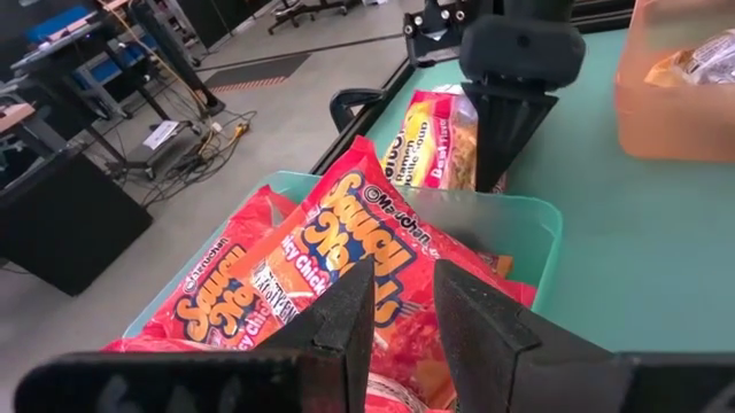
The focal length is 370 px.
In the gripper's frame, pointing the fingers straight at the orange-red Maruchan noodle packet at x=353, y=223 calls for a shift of 0.020 m left and 0.022 m down.
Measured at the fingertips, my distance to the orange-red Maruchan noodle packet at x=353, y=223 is 0.100 m.
